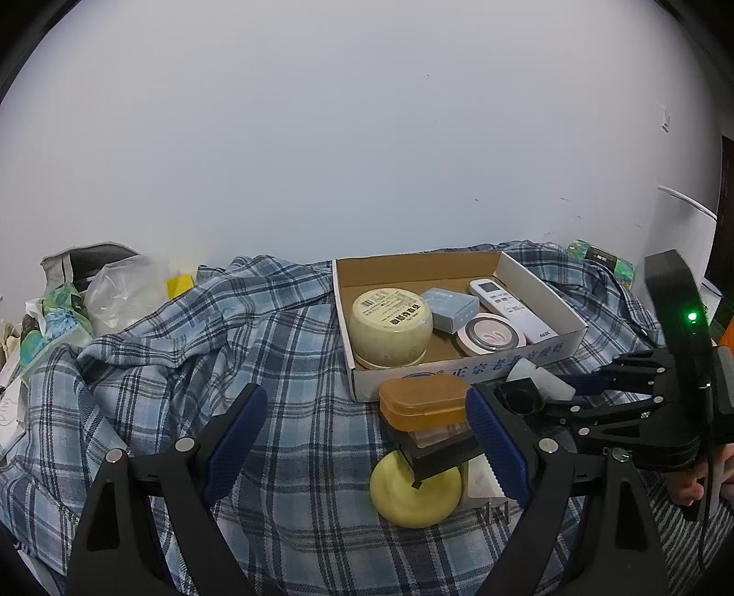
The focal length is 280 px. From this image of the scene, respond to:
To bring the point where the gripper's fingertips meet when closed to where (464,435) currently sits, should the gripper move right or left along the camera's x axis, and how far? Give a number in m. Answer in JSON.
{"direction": "right", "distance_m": 0.055}

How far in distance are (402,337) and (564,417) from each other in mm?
136

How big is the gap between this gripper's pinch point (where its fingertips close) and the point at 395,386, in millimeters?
51

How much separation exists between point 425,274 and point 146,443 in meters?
0.359

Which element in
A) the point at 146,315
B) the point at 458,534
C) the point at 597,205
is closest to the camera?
the point at 458,534

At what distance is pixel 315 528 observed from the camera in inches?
5.08

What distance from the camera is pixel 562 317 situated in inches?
10.15

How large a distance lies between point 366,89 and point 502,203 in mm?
306

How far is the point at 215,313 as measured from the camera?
0.848 feet

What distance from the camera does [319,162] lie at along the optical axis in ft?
1.131

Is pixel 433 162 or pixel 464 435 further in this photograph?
pixel 433 162

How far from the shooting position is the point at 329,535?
126mm

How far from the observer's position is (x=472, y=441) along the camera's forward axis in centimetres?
14.1

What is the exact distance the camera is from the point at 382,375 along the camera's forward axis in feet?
0.629

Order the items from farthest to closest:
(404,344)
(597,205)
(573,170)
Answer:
(597,205) > (573,170) > (404,344)

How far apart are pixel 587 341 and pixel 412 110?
38.6 cm

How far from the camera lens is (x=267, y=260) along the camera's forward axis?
0.343 m

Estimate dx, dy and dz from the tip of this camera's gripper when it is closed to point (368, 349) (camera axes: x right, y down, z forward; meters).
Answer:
(0.001, -0.003, 0.090)

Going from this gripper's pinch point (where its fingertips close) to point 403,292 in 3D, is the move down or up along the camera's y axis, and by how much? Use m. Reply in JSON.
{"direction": "up", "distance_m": 0.050}

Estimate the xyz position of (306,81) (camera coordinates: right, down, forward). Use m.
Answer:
(-0.079, -0.298, 0.273)

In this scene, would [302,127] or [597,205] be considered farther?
[597,205]

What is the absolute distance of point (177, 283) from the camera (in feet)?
1.147

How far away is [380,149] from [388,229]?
12.6cm

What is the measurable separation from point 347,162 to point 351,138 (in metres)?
0.036

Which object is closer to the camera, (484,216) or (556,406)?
(556,406)

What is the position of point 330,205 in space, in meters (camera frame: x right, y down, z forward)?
(-0.053, -0.150, 0.383)

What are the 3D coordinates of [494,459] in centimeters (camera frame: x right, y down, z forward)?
(4.2, 5.0, 7.7)
